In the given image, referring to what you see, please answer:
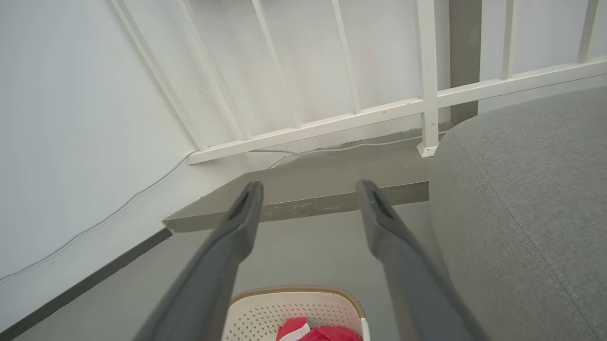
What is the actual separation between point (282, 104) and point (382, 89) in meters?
0.40

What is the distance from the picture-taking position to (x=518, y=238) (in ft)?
0.72

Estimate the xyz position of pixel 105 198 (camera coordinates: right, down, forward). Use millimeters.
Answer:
(-678, 97, 795)

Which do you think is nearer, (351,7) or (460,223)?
(460,223)

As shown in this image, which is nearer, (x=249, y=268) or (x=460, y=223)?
(x=460, y=223)

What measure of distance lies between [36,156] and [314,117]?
92.6 centimetres

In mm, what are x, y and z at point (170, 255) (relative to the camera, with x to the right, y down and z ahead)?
(-481, 311, 856)

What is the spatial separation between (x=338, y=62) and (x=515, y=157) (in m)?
0.74

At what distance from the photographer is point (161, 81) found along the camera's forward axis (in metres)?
0.76

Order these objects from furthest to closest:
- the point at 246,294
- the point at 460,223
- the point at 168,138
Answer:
the point at 168,138 > the point at 246,294 > the point at 460,223

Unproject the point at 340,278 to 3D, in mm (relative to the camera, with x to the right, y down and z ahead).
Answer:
(90, 263, 578)

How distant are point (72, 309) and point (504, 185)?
1231 mm

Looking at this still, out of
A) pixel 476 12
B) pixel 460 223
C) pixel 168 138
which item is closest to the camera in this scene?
pixel 460 223

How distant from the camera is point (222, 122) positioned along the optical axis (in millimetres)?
950

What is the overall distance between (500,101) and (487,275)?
2.687ft

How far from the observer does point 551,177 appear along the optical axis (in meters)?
0.23

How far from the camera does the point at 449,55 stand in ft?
2.70

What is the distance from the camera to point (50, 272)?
76.0 cm

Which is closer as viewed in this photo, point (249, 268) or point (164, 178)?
point (249, 268)

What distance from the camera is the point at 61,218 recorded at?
0.74 metres

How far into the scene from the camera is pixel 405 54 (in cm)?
84.2

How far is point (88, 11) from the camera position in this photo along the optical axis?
0.63m

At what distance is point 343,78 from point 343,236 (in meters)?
0.59
